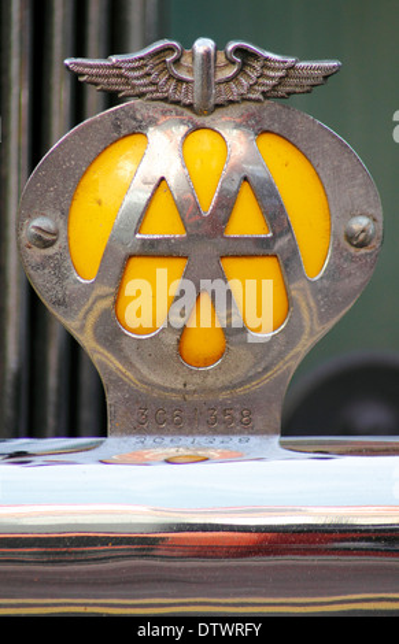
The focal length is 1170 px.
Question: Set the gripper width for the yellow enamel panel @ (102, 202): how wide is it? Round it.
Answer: approximately 2 cm

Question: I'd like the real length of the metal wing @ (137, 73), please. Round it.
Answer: approximately 4 cm

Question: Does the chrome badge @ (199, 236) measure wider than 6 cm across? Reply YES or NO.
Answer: YES

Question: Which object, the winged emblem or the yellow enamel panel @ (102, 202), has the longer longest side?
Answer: the winged emblem

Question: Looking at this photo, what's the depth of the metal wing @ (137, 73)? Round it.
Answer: approximately 37 cm

